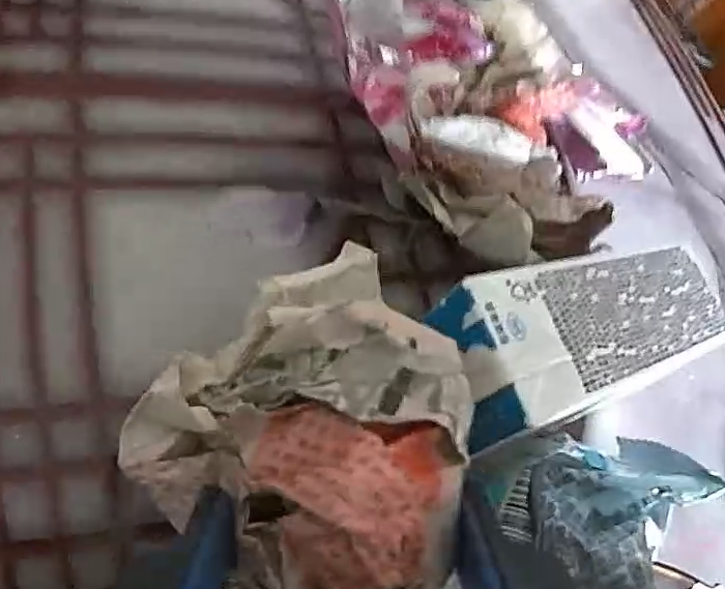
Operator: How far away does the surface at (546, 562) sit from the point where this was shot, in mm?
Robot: 92
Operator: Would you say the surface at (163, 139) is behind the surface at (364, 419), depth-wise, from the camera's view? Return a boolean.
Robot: true
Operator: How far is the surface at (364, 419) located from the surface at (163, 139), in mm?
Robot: 118
